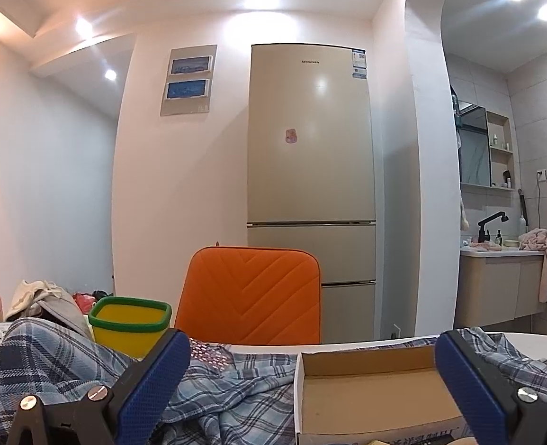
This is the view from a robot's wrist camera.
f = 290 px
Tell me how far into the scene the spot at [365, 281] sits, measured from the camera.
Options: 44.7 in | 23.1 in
44.7 in
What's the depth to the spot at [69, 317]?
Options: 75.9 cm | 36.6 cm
36.6 cm
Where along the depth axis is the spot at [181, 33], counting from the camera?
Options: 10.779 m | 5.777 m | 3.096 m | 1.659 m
1.659 m
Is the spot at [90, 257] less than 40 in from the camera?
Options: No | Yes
No
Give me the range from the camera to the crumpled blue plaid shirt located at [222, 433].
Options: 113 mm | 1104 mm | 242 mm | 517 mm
242 mm
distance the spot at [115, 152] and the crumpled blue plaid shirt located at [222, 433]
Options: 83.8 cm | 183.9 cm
183.9 cm
